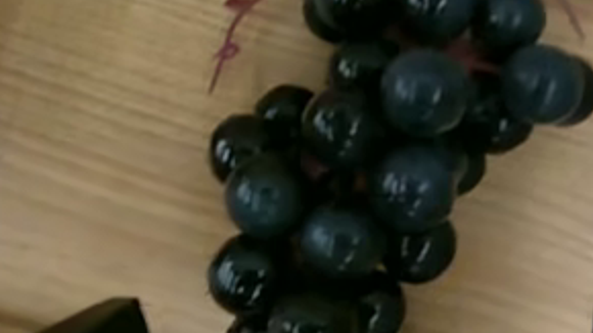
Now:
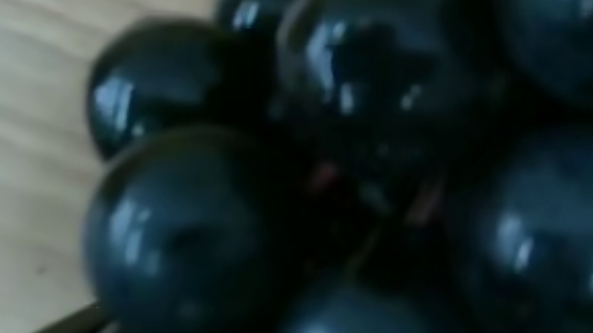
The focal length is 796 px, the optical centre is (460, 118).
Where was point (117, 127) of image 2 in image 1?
[222, 162]
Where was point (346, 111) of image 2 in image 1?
[330, 140]
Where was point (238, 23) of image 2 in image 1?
[267, 117]
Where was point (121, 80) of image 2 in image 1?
[225, 141]
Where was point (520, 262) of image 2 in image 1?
[392, 188]
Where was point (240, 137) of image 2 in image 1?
[284, 157]
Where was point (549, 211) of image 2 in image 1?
[401, 170]
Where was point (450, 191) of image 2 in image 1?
[368, 171]
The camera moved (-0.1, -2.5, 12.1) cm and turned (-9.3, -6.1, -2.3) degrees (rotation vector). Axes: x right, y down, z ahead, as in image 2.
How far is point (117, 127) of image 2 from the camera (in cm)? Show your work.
Same point in image 1: (222, 162)
Lens distortion: small
Without the rotation = (222, 162) rotated by (9.3, 6.1, 2.3) degrees = (312, 25)
Disparity in x = 312 − 117 = 195 px
Pixels from centre = 312 − 460 = -148 px
Depth = (focal length × move right − pixels from centre × move ahead) / disparity = (796 × (-0.1) − (-148) × 12.1) / 195 = (-79.6 − (-1790.8)) / 195 = 1711.2 / 195 = 8.8 cm
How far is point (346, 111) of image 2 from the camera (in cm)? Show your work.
Same point in image 1: (330, 140)
Lens distortion: small
Without the rotation = (330, 140) rotated by (9.3, 6.1, 2.3) degrees = (417, 7)
Disparity in y = 7 − 111 = -104 px
Pixels from centre = 7 − 118 = -111 px
Depth = (focal length × move down − pixels from centre × move ahead) / disparity = (796 × (-2.5) − (-111) × 12.1) / (-104) = (-1990 − (-1343.1)) / (-104) = -646.9 / (-104) = 6.2 cm
